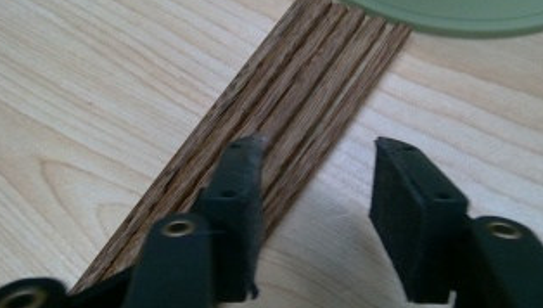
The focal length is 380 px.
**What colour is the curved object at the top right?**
Muted green

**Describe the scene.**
Two black gripper fingers reach over a pale wood-grain surface. Long brown, wood-like strips lie side by side diagonally across it. The curved edge of a green object shows at the top right.

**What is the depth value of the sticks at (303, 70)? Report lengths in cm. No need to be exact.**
14 cm.

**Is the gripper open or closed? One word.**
Open

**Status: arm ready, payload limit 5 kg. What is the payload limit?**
The payload limit is 5 kg.

